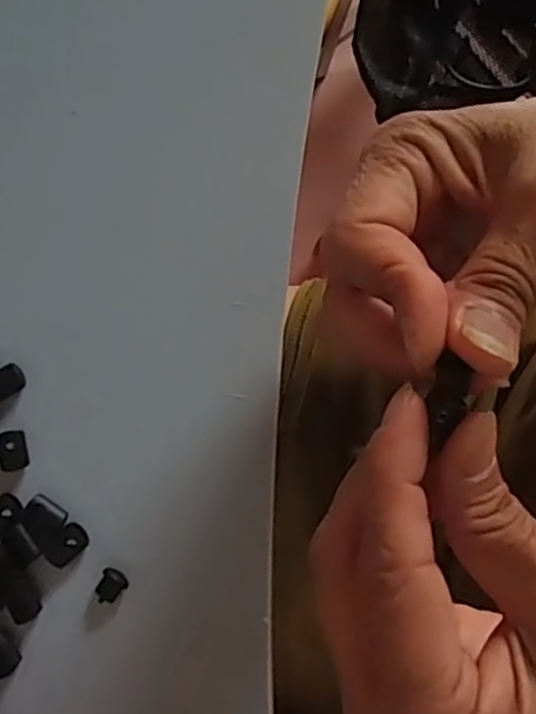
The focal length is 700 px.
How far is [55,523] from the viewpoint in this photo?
10.13 inches

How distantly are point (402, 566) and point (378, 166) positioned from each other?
4.29 inches

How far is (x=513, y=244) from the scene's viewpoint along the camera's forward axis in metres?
0.188

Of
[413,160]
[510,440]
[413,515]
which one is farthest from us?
[510,440]

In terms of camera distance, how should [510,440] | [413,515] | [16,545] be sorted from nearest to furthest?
[413,515], [16,545], [510,440]

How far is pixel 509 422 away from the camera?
1.256ft

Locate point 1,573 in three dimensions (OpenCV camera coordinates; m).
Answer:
(-0.098, 0.079, 0.255)

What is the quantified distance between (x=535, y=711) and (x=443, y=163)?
141mm

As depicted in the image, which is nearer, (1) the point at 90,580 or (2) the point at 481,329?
(2) the point at 481,329

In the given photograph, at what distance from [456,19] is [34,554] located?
63.3 centimetres

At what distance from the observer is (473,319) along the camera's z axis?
17.9 centimetres

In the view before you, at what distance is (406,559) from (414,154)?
4.36 inches

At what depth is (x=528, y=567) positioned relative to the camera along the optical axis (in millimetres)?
180

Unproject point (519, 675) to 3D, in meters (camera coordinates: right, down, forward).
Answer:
(0.059, 0.074, 0.177)

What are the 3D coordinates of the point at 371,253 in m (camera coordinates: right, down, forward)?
(0.028, -0.028, 0.189)

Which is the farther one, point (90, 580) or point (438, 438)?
point (90, 580)

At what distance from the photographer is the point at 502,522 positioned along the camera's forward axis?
0.184 m

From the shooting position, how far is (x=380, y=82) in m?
0.657

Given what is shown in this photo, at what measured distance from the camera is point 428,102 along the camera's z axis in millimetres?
666

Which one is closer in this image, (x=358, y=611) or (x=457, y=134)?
(x=358, y=611)

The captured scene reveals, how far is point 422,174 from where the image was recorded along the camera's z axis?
201 millimetres

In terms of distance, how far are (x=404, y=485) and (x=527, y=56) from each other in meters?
0.621
